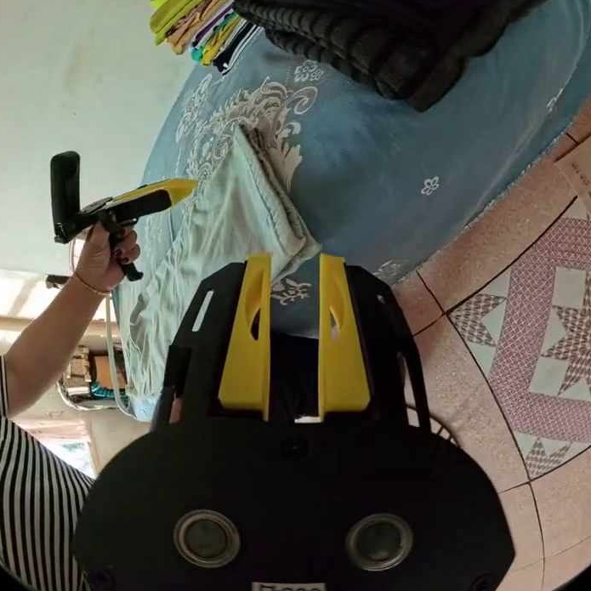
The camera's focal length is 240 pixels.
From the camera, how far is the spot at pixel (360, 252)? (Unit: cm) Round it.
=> ~27 cm
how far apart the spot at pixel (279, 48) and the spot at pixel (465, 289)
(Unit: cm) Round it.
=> ~72 cm
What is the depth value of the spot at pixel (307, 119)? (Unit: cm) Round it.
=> ~22 cm
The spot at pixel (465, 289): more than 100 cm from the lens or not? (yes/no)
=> No
